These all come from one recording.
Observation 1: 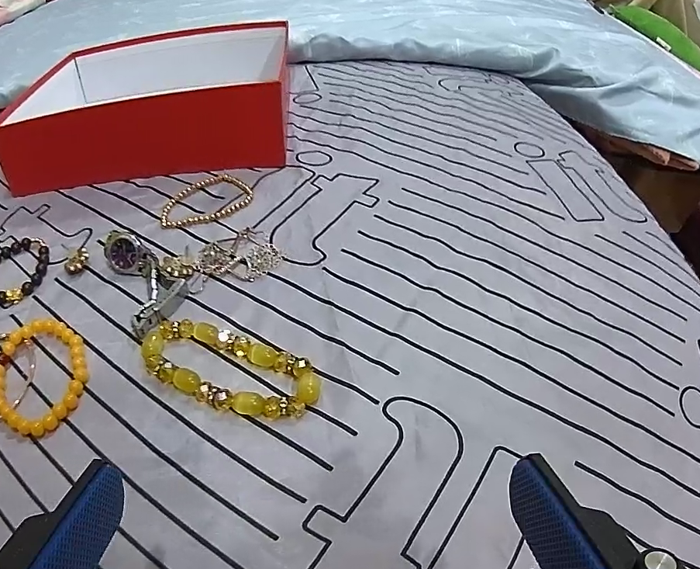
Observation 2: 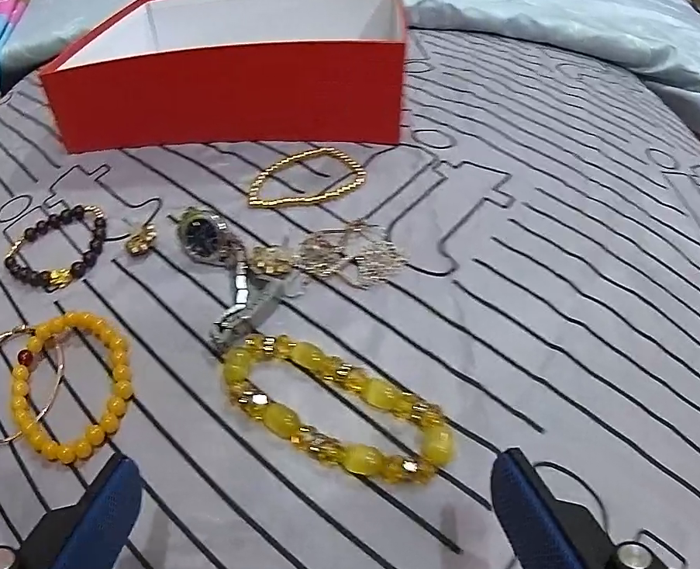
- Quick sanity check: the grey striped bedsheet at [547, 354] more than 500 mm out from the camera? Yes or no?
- no
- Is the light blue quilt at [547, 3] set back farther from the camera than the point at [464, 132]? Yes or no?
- yes
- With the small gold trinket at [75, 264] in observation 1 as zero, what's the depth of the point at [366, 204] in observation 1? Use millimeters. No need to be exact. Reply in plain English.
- by 48 mm
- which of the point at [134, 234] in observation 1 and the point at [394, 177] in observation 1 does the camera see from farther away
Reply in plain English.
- The point at [394, 177] in observation 1, it's more distant.
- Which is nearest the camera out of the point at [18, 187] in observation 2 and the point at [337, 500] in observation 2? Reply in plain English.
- It looks like the point at [337, 500] in observation 2 is nearer.
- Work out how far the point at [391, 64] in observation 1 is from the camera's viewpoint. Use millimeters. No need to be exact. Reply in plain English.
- Estimated at 499 mm.
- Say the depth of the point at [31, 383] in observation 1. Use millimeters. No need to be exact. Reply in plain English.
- The camera is 203 mm from the point at [31, 383] in observation 1.
